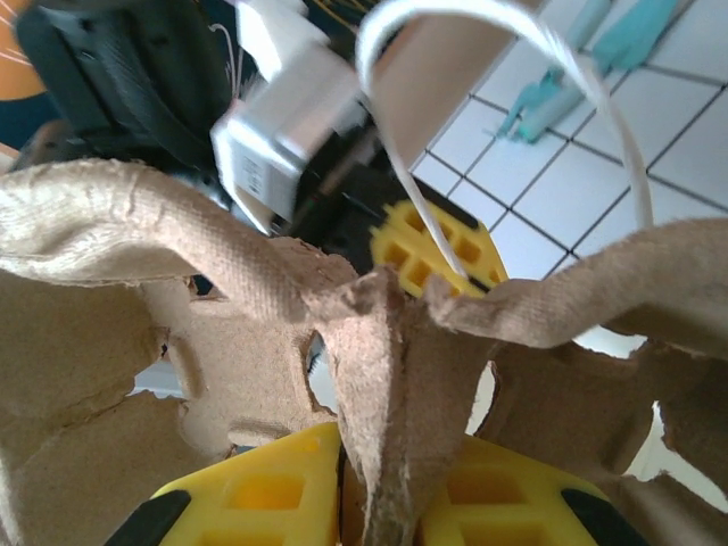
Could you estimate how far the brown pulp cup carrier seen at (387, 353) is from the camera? about 5.7 centimetres
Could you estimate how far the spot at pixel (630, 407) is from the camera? about 9.5 centimetres
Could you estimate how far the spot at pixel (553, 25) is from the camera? about 59.0 centimetres
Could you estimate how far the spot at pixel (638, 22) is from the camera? about 48.1 centimetres
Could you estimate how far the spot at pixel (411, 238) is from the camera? about 17.9 centimetres
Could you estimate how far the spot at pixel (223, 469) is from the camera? about 6.9 centimetres
